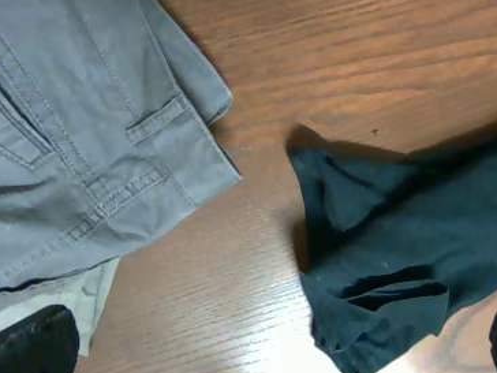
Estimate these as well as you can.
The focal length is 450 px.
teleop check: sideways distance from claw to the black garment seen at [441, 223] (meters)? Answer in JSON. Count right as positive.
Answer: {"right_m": 0.116}
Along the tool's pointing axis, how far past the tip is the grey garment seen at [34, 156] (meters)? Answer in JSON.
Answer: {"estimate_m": 0.172}
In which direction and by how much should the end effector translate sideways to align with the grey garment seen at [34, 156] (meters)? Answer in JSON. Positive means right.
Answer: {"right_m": -0.152}
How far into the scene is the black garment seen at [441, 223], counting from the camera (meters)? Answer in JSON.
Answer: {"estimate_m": 0.329}
